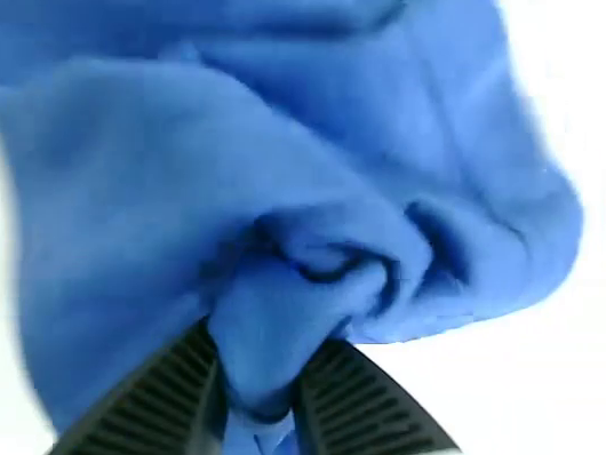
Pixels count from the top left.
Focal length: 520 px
Query: Which one is less deep in the scene, the spot at pixel (444, 369) or the spot at pixel (382, 448)?
Result: The spot at pixel (382, 448) is closer to the camera.
Query: Which one is less deep in the scene, the spot at pixel (28, 404) or the spot at pixel (421, 445)?
Result: The spot at pixel (421, 445) is closer to the camera.
Query: Which one is less deep in the scene, the spot at pixel (164, 414) or the spot at pixel (494, 398)?
Result: The spot at pixel (164, 414) is closer to the camera.
Query: How far is the spot at pixel (444, 369) from the spot at pixel (382, 448)?
Result: About 15.3 cm.
Query: The spot at pixel (589, 415) — depth?
Result: About 22.6 cm.
